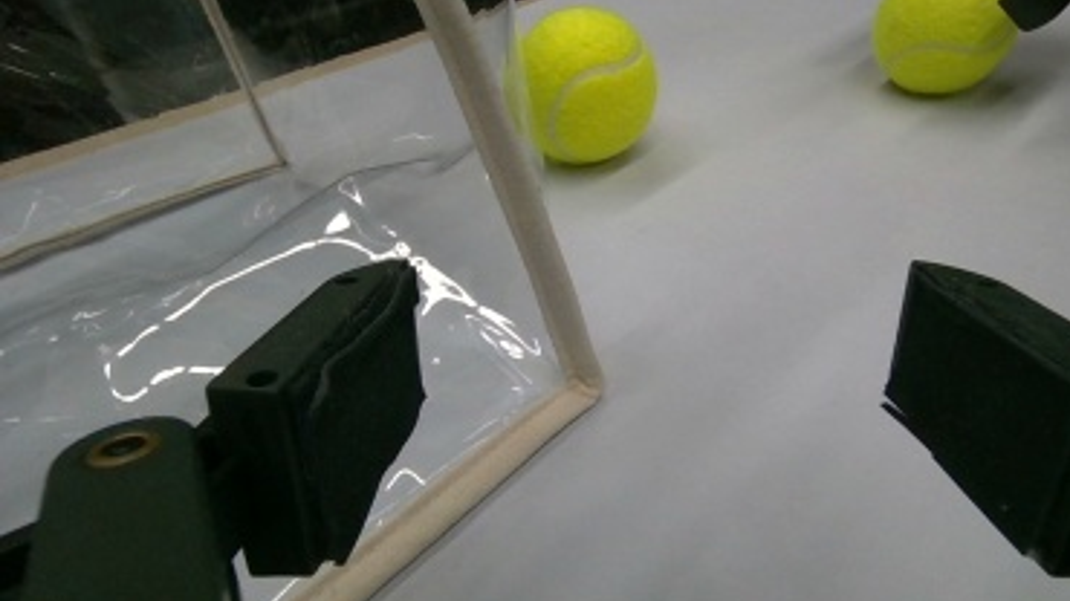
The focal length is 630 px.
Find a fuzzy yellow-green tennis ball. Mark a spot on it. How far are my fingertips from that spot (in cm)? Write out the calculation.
Where the fingertips would meet: pixel (670, 330), depth ≈ 11.2 cm
Fuzzy yellow-green tennis ball: pixel (588, 67), depth ≈ 25.0 cm
Forward = object depth - fingertip depth = 25.0 - 11.2 = 13.8 cm
Right of the fingertips ≈ -1.9 cm
Down from the fingertips ≈ -9.7 cm
Distance = sqrt(forward^2 + right^2 + down^2) = sqrt(13.8^2 + (-1.9)^2 + (-9.7)^2) = 17.0 cm
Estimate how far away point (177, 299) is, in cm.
22.9
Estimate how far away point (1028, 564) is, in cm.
13.3
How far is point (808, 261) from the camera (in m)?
0.223
